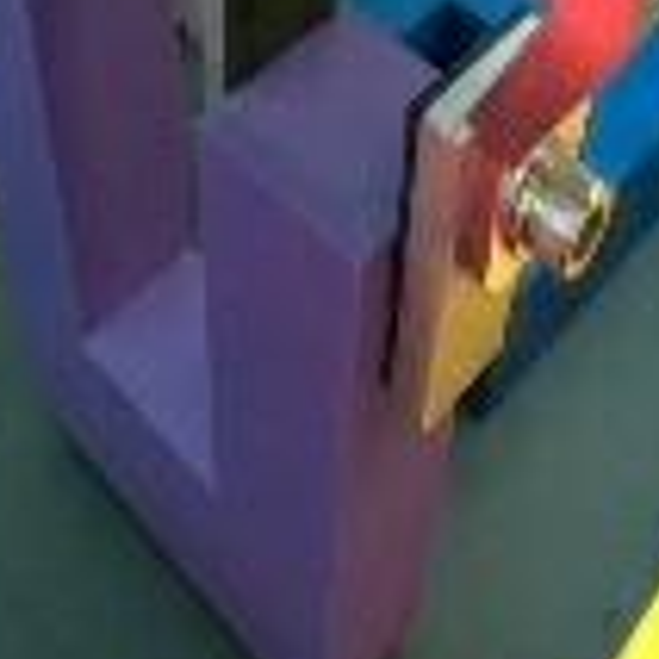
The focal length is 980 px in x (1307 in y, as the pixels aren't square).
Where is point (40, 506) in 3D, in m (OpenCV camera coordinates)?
(-0.069, 0.032, 0.229)

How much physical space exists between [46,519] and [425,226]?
0.132 meters

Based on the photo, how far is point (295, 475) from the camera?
0.172 m

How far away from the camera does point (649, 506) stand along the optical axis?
23.4 cm

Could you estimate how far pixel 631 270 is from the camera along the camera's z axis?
277mm

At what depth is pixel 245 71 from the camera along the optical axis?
15.8 centimetres

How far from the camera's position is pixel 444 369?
14.7 centimetres

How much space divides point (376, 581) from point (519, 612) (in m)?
0.042

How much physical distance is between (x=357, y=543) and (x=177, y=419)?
51 mm

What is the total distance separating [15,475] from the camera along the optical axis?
234 mm

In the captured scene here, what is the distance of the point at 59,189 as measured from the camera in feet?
0.641

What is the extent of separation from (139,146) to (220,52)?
63 millimetres

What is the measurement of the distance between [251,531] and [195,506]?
0.019 m

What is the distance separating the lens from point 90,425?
0.233 metres

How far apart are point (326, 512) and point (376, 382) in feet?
0.079

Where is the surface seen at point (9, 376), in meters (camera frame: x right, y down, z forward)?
(-0.084, 0.009, 0.251)

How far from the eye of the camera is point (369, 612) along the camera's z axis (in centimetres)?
20.0

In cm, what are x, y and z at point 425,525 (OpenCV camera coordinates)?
(2.0, 3.1, 20.4)
